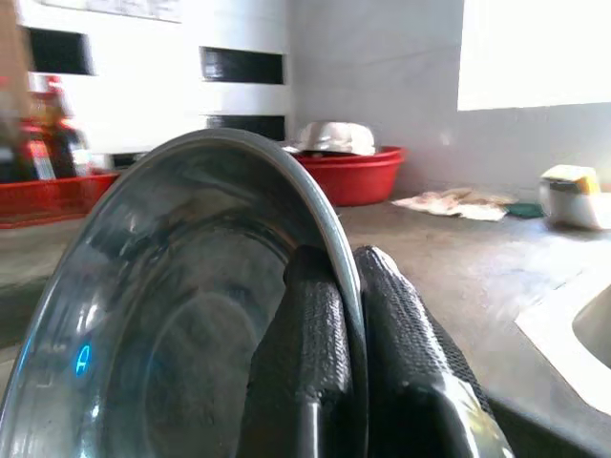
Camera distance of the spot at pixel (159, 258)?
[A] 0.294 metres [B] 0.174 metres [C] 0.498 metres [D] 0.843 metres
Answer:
B
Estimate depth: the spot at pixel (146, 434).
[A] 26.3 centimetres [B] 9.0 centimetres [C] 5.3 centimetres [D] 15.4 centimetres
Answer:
D
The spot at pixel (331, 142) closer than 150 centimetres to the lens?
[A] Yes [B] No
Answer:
A
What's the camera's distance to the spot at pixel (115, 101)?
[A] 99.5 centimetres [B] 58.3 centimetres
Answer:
A
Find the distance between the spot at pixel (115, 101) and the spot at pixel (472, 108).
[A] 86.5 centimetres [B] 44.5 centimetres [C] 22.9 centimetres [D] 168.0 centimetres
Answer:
A
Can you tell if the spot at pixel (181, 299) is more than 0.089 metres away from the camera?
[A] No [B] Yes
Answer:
B
